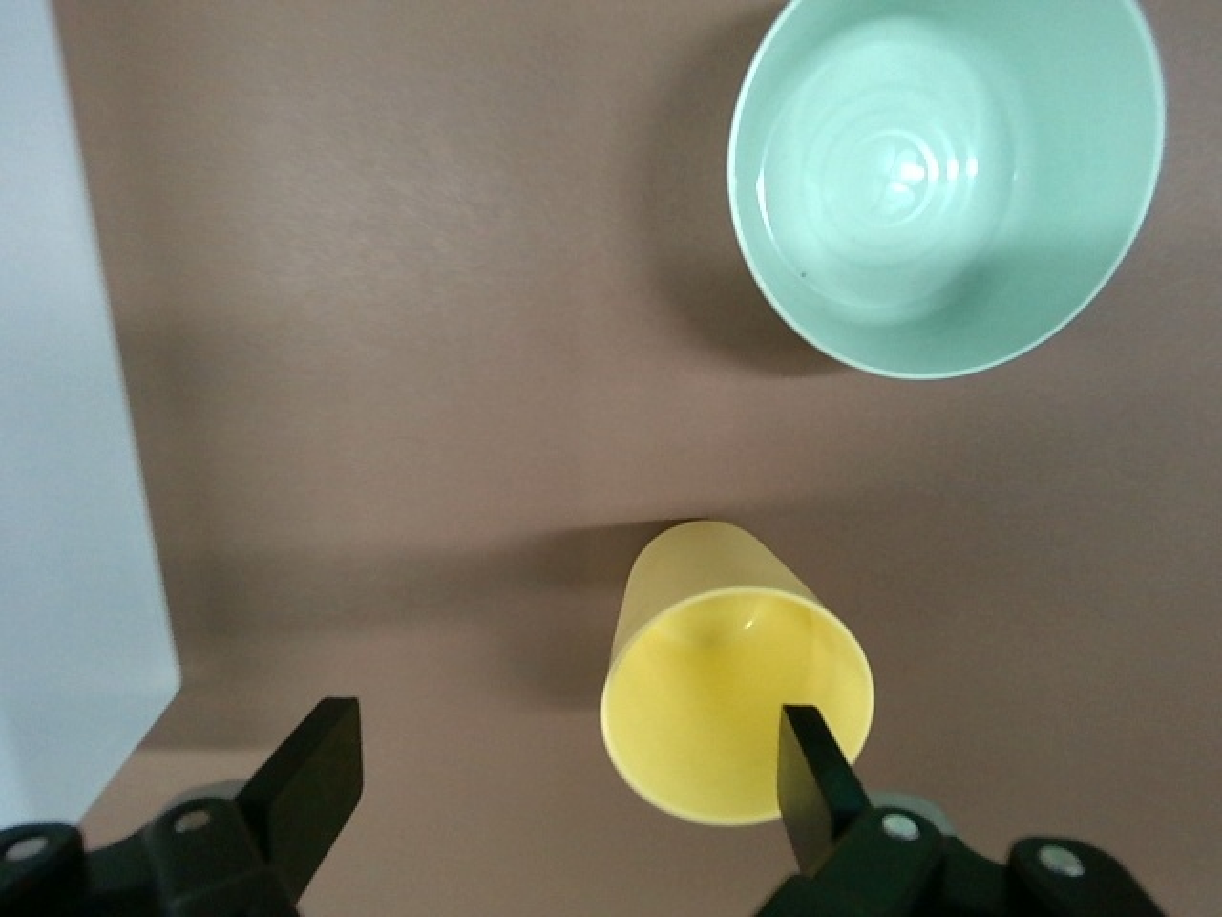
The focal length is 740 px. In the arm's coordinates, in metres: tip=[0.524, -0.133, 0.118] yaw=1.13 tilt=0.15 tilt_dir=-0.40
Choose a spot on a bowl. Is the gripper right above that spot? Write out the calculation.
Bowl: at (944, 161)
Spot straight below the gripper: (587, 556)
Error right in the image ~ 0.122 m
Error up in the image ~ 0.137 m
Image right, in the arm's axes = (cos(yaw), sin(yaw)) = (cos(1.13), sin(1.13)) = (0.427, 0.904)
Image up, in the arm's axes = (-sin(yaw), cos(yaw)) = (-0.904, 0.427)
Move = error right * image right + error up * image up = 0.122 * (0.427, 0.904) + 0.137 * (-0.904, 0.427) = (-0.072, 0.169) m
New position = tip + move = (0.524, -0.133) + (-0.072, 0.169) = (0.452, 0.036) m
Length of the move = sqrt((-0.072)**2 + 0.169**2) = 0.184 m
Lined up (within 0.02 m)? 0.184 >= 0.02, so no
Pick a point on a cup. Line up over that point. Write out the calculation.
Cup: at (722, 639)
Spot straight below the gripper: (587, 556)
Error right in the image ~ 0.052 m
Error up in the image ~ -0.035 m
Image right, in the arm's axes = (cos(yaw), sin(yaw)) = (cos(1.13), sin(1.13)) = (0.427, 0.904)
Image up, in the arm's axes = (-sin(yaw), cos(yaw)) = (-0.904, 0.427)
Move = error right * image right + error up * image up = 0.052 * (0.427, 0.904) + (-0.035) * (-0.904, 0.427) = (0.054, 0.032) m
New position = tip + move = (0.524, -0.133) + (0.054, 0.032) = (0.578, -0.101) m
Length of the move = sqrt(0.054**2 + 0.032**2) = 0.063 m
Lined up before moving (within 0.02 m)? 0.063 >= 0.02, so no
